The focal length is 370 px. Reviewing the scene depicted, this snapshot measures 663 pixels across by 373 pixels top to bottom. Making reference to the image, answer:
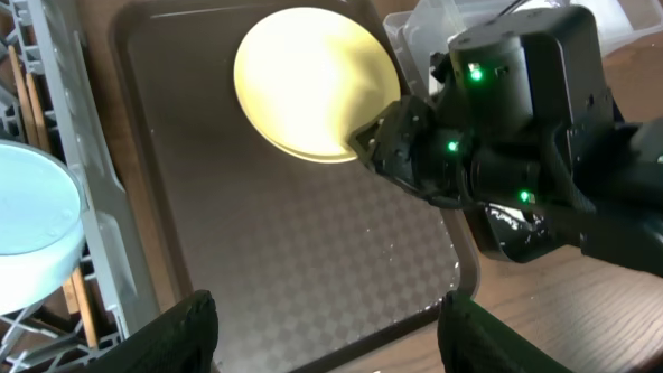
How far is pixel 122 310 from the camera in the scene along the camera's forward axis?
222mm

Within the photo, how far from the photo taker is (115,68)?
0.346 meters

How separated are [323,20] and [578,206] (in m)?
0.333

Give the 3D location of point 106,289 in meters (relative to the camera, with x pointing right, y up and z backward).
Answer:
(-0.140, -0.064, -0.222)

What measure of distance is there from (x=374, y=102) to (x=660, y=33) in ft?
1.918

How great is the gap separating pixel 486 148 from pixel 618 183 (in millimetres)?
72

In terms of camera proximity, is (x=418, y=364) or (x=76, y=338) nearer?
(x=76, y=338)

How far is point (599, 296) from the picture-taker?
17.94 inches

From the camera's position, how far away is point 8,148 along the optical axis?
9.18 inches

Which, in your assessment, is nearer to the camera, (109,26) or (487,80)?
(487,80)

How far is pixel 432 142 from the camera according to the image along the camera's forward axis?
27.8 centimetres

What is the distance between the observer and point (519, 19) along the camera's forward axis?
0.650ft

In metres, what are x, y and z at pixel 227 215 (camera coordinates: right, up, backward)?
(-0.099, -0.028, -0.347)

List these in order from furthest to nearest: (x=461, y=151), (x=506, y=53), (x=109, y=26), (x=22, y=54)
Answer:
(x=109, y=26) > (x=22, y=54) > (x=461, y=151) > (x=506, y=53)

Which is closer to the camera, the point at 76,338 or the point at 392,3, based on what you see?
the point at 76,338

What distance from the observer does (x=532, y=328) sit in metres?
0.417

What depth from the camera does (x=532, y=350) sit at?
0.065 metres

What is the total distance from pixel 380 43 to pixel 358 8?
2.07 inches

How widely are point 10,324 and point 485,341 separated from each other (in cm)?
34.0

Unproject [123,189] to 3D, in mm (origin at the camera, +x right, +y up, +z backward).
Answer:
(-183, -3, -314)

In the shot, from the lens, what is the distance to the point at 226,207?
34.8 cm

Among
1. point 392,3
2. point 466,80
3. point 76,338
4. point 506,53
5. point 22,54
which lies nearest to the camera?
point 506,53

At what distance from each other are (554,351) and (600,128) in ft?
1.071
